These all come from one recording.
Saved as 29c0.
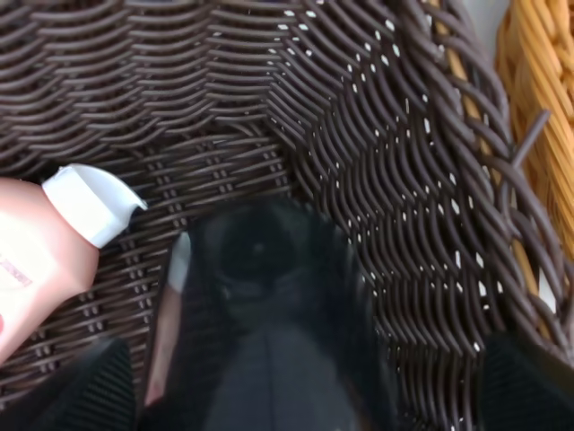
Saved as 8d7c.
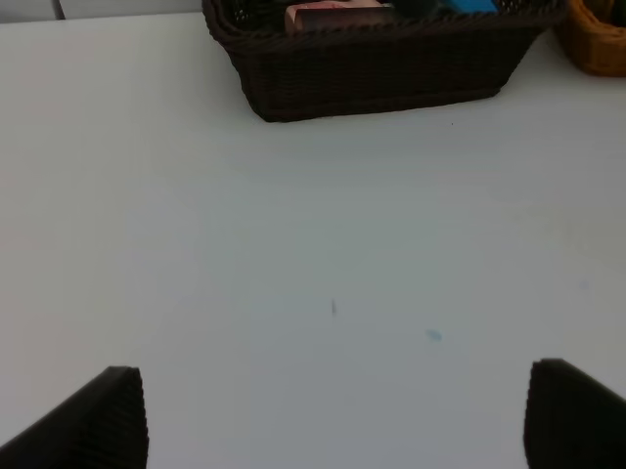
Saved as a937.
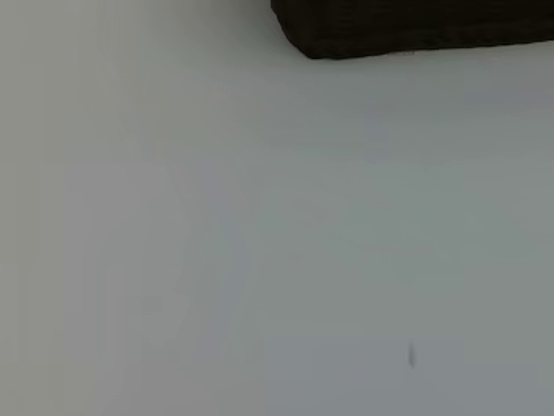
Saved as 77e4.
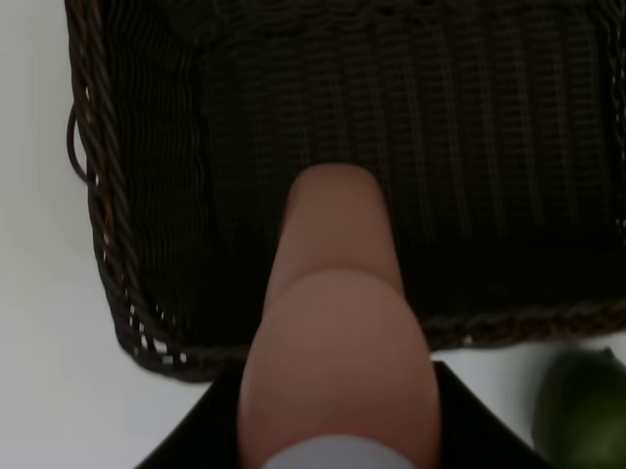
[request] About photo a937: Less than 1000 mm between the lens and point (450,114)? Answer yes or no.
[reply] yes
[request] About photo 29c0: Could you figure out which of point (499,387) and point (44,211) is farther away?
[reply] point (44,211)
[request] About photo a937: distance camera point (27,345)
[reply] 429 mm
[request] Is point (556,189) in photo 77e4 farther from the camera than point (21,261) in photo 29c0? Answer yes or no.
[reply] yes
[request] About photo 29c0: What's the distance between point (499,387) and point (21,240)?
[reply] 170 mm
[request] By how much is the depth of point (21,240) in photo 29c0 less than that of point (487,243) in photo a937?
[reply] 246 mm
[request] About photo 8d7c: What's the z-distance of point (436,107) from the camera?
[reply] 543 mm
